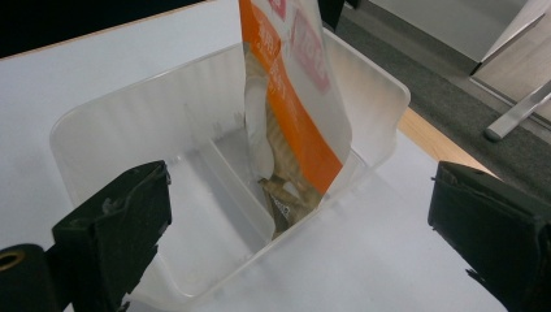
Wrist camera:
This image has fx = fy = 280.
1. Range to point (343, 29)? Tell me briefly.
Close to 157.2 cm.
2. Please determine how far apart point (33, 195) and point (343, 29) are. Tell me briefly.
Best guess: 163.1 cm.
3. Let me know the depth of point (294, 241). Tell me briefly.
23.9 cm from the camera.
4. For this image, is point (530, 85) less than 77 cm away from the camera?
no
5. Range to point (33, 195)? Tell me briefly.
24.7 cm or so.
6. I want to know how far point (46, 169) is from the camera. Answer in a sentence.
Its depth is about 26.1 cm.
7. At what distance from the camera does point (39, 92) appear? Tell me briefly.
Maybe 31.5 cm.
